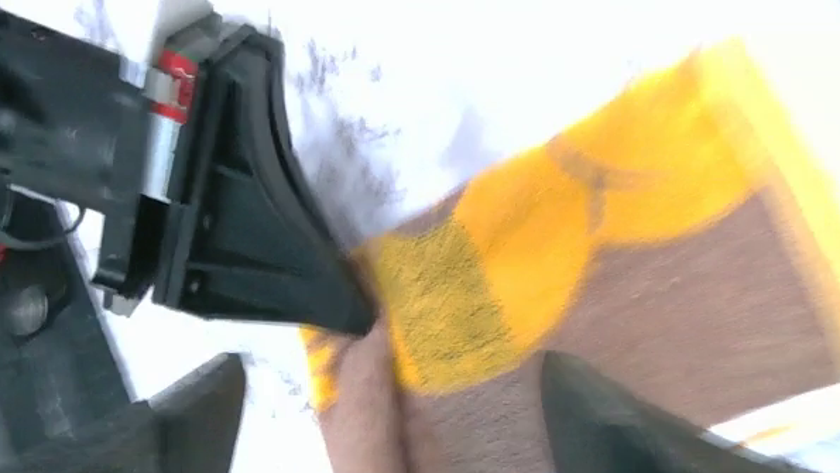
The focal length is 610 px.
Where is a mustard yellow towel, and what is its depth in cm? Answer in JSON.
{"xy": [644, 250], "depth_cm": 21.8}
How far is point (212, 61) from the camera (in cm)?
18.6
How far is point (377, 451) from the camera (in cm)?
24.6
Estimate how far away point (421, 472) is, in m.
0.262
